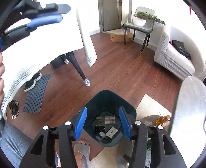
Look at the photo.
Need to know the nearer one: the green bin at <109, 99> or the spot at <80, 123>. The spot at <80, 123>.
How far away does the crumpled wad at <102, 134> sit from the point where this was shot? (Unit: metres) 0.470 m.
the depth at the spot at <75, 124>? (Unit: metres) 0.076 m.
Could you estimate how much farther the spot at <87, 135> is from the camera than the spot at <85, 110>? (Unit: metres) 0.402 m.
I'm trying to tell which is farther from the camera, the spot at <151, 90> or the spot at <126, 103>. The spot at <151, 90>.
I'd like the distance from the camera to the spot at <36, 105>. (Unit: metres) 0.642 m.
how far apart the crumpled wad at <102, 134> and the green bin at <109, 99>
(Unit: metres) 0.254 m.
